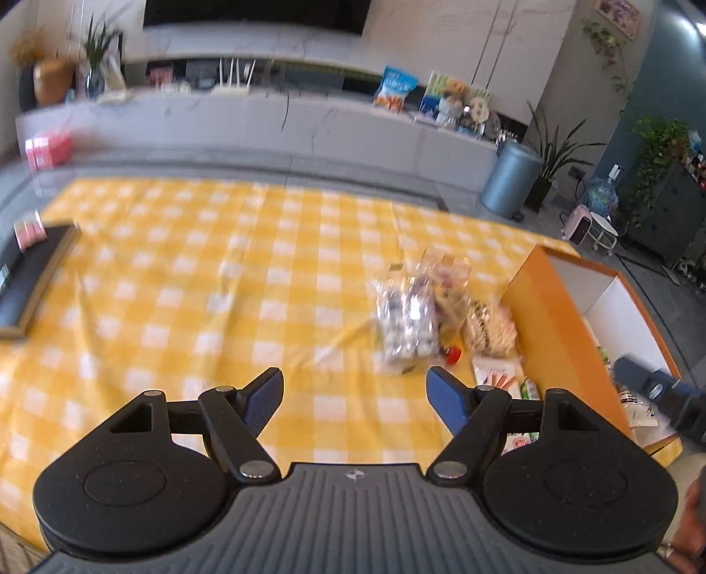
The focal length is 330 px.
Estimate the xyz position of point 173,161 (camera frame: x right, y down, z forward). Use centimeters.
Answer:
(-89.1, -65.5, 134.7)

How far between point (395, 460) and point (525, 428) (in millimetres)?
212

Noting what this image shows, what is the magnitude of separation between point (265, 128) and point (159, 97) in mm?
616

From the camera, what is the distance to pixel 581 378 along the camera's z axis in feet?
0.928

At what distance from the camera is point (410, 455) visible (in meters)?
0.276

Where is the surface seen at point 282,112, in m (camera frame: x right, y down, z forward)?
(-0.355, -0.892, 1.415)

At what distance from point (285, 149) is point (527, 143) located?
5.069 ft

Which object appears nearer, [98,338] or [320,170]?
[98,338]

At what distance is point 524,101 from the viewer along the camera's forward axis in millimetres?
1601

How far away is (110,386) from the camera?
24.3 centimetres

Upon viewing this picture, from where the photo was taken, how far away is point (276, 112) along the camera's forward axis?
140.9 centimetres

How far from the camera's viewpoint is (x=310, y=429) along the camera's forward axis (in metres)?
0.275

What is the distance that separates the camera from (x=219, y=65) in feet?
4.453

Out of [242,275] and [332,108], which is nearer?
[242,275]

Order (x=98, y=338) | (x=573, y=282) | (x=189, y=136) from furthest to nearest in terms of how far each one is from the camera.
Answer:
(x=189, y=136), (x=573, y=282), (x=98, y=338)

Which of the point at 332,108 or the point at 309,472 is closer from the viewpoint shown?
the point at 309,472

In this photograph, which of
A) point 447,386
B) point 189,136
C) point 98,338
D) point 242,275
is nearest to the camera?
point 447,386

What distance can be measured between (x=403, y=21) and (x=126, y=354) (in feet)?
6.152

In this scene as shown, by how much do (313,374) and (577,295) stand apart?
1.419 ft

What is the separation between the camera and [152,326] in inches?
11.95

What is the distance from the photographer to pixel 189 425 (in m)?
0.085

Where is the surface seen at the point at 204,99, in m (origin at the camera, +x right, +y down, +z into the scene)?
(-0.741, -0.967, 1.301)

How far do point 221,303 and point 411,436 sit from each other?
24.5 centimetres
